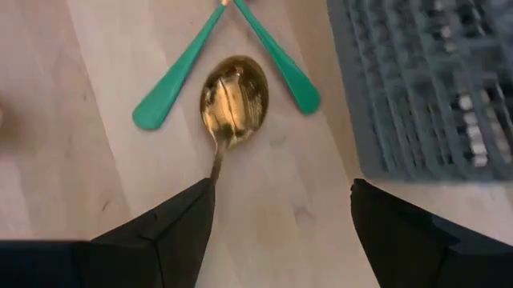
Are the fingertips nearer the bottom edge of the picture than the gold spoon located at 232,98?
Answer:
Yes.
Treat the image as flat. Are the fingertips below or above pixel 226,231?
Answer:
In the image, the fingertips are above pixel 226,231.
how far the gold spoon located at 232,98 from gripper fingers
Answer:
Looks like 0.069 meters.
